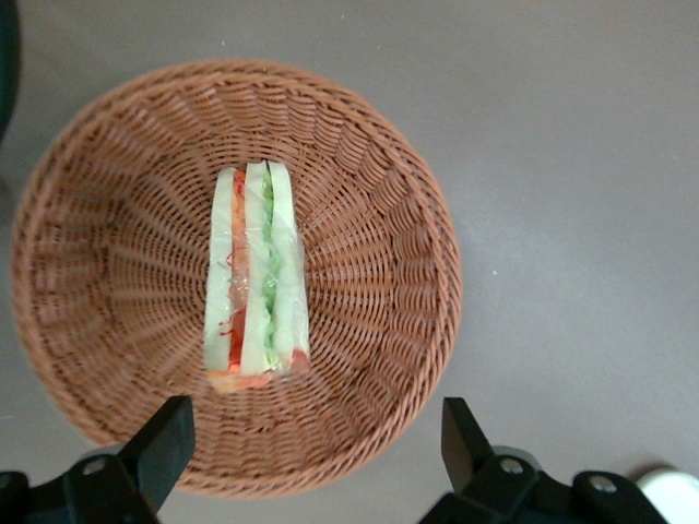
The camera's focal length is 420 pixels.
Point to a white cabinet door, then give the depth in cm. I don't see any white cabinet door in this image.
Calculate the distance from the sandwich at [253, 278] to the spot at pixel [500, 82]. 23.6 cm
